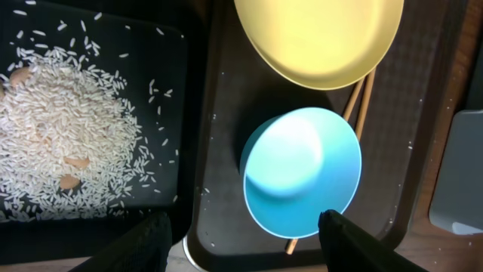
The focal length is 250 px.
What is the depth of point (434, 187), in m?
0.357
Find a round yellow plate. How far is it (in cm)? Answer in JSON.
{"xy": [321, 40], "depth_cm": 24.6}
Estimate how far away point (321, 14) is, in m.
0.242
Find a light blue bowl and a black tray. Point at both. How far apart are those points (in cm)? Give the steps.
Light blue bowl: pixel (300, 159), depth ≈ 25.7 cm
Black tray: pixel (250, 95), depth ≈ 23.5 cm
Gap across the image ≈ 8.3 cm
Depth gap = 25.7 - 23.5 = 2.2 cm
Total distance = sqrt(gap across the image^2 + depth gap^2) = sqrt(8.3^2 + 2.2^2) = 8.6 cm
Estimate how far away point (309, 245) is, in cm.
29.2
